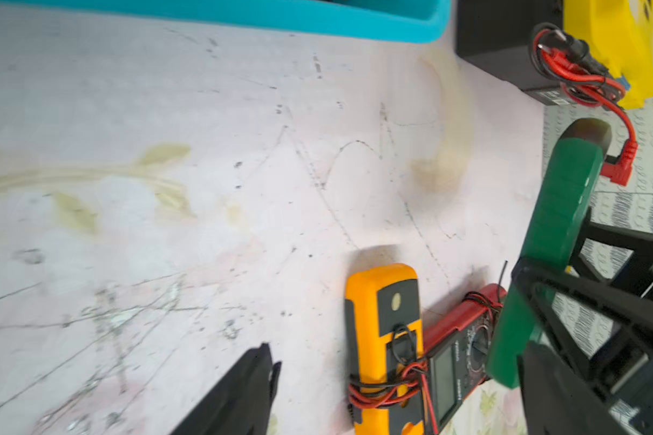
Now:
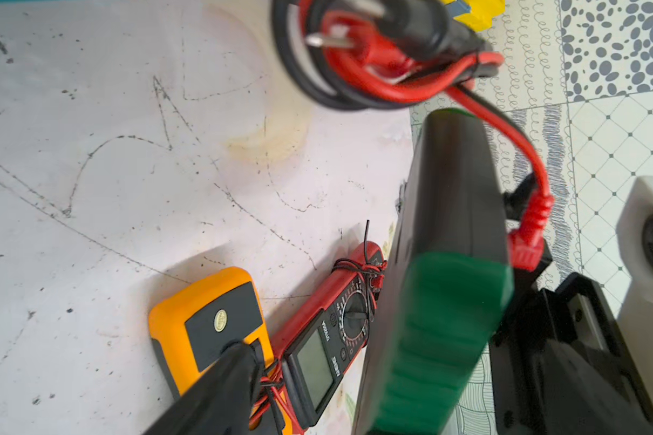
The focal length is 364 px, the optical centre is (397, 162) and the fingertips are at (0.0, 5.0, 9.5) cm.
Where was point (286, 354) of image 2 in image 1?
[428, 356]
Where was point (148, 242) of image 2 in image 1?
[356, 223]
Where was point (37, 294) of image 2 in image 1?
[298, 237]
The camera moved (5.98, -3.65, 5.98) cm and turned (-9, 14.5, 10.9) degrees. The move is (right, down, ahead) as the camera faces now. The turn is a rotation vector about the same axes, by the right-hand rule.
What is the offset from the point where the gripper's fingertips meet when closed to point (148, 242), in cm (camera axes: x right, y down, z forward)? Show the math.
Match in image 1: (356, 223)
Lens distortion: small
Corrected for the turn = (356, 223) rotated by (9, -14.5, -10.9) degrees = (267, 183)
Disparity in x = 267 − 148 = 119 px
Pixels from centre = 267 − 397 = -130 px
Depth = (focal length × move right − pixels from centre × move ahead) ÷ disparity = (364 × 5.98 − (-130) × 5.98) ÷ 119 = (2176.72 − (-777.4)) ÷ 119 = 2954.12 ÷ 119 = 24.8 cm
Right of the camera ≈ -17.0 cm
Down from the camera ≈ 5.1 cm
Offset = (right, down, depth) − fingertips = (-17.0, 5.1, 24.8) − (0.0, 5.0, 9.5) = (-17.0, 0.1, 15.3) cm
Is that point where the fingertips would close? no
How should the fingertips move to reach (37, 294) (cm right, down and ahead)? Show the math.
Match in image 1: (298, 237)
Lens distortion: small
Corrected for the turn = (298, 237) rotated by (9, -14.5, -10.9) degrees = (206, 211)
Disparity in x = 206 − 37 = 169 px
Pixels from centre = 206 − 397 = -191 px
Depth = (focal length × move right − pixels from centre × move ahead) ÷ disparity = (364 × 5.98 − (-191) × 5.98) ÷ 169 = (2176.72 − (-1142.18)) ÷ 169 = 3318.9 ÷ 169 = 19.6 cm
Right of the camera ≈ -19.5 cm
Down from the camera ≈ 6.7 cm
Offset = (right, down, depth) − fingertips = (-19.5, 6.7, 19.6) − (0.0, 5.0, 9.5) = (-19.5, 1.7, 10.1) cm
Is that point where the fingertips would close? no
